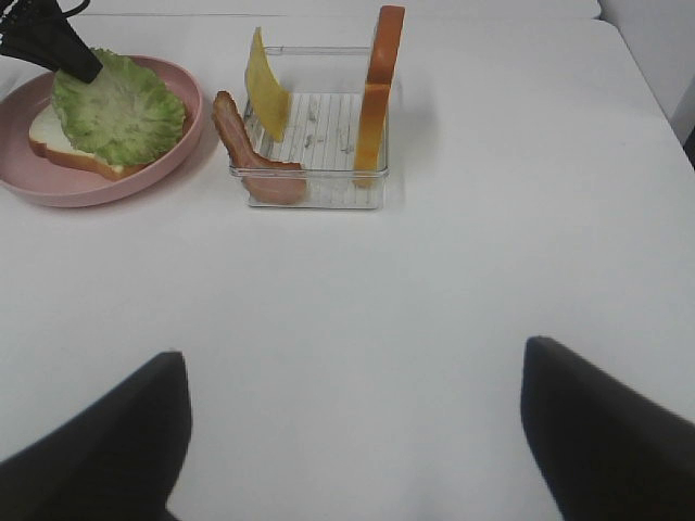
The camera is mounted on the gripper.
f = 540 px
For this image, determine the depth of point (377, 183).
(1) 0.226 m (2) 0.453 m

(2) 0.453 m

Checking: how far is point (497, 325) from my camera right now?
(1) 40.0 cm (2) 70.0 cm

(1) 40.0 cm

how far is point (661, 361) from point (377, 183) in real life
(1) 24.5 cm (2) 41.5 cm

(1) 24.5 cm

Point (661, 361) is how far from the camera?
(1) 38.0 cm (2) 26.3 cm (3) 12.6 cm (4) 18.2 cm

(1) 38.0 cm

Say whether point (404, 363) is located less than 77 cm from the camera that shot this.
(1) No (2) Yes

(2) Yes

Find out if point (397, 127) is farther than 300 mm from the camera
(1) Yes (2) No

(1) Yes

